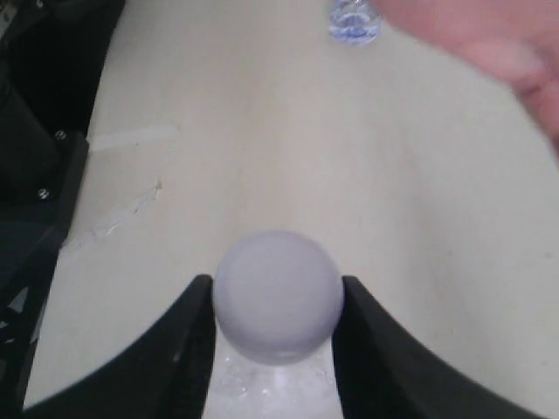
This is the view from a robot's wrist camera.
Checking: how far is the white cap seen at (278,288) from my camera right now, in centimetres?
10.6
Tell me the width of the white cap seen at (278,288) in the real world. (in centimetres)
3.2
